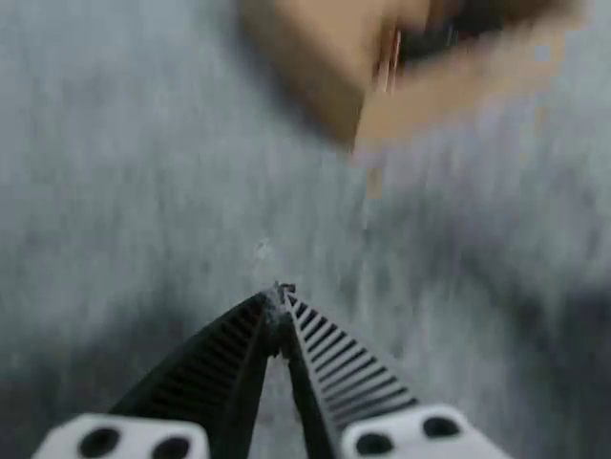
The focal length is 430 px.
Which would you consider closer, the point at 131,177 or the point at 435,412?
the point at 435,412

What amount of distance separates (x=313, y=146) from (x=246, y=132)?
0.039 m

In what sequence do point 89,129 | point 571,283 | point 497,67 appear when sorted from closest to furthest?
1. point 571,283
2. point 497,67
3. point 89,129

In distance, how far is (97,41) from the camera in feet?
0.964

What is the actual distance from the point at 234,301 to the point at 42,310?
3.16 inches

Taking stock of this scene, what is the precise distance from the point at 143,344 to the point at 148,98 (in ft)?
0.503

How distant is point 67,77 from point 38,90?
18 mm

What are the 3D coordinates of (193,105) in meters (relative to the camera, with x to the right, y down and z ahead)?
(-0.067, -0.074, 0.255)

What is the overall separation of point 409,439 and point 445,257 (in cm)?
13.3

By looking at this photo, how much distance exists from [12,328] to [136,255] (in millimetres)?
56

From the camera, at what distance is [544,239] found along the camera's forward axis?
7.93 inches

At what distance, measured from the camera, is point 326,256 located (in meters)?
0.196

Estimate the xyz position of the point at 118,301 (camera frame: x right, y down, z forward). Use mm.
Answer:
(-80, 30, 184)

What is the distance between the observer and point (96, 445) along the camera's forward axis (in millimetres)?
73

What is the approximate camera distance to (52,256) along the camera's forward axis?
0.196 meters

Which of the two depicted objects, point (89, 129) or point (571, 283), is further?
point (89, 129)

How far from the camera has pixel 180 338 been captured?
0.575 feet

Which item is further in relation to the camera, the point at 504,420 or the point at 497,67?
the point at 497,67

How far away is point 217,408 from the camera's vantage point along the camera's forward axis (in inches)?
3.41

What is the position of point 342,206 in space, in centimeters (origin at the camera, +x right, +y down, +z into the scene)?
(1.8, -1.2, 21.3)

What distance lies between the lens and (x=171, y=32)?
0.301 meters

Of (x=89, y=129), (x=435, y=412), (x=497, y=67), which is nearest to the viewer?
(x=435, y=412)

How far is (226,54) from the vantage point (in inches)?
11.25
